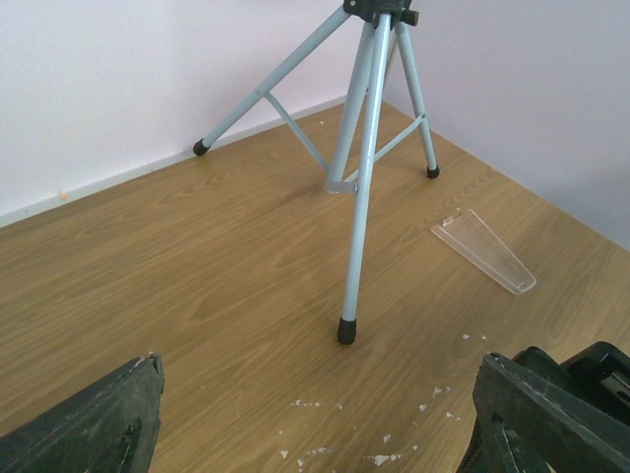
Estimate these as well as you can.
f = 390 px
1. How far back from the lens is the spot at pixel (332, 412) (centimetres)? No need to be exact. Use a full sentence.
From where the picture was taken, the spot at pixel (332, 412) is about 35cm away.
2. How far from the camera would you say the spot at pixel (352, 311) is (centimetres)? No need to be exact. Use a full sentence.
In this image, the depth of the spot at pixel (352, 311) is roughly 39cm.
3. I want to know how far the spot at pixel (24, 101) is from the camera. (in centimetres) No need to be exact. Use a full sentence.
From the viewpoint of this photo, the spot at pixel (24, 101) is 39cm away.
4. For this image, determine the depth of the spot at pixel (548, 164). (in centimetres) No need to be exact. Use a full sentence.
The spot at pixel (548, 164) lies at roughly 66cm from the camera.
5. Give me the depth of the spot at pixel (230, 240). (in centimetres) No need to be exact. Use a full sentence.
The spot at pixel (230, 240) sits 47cm from the camera.
6. Tell me how far it is between the spot at pixel (548, 164) and the spot at pixel (518, 260). (in centimetres) No need to be exact. Use a full sentence.
The 3D distance between the spot at pixel (548, 164) and the spot at pixel (518, 260) comes to 24cm.
7. What's the depth to the spot at pixel (497, 177) (centimetres)? No need to be exact. Use a full sentence.
The estimated depth of the spot at pixel (497, 177) from the camera is 66cm.
8. need distance the spot at pixel (352, 311) to the spot at pixel (230, 240)
(in centimetres) No need to be exact. Use a full sentence.
The estimated distance from the spot at pixel (230, 240) to the spot at pixel (352, 311) is 18cm.
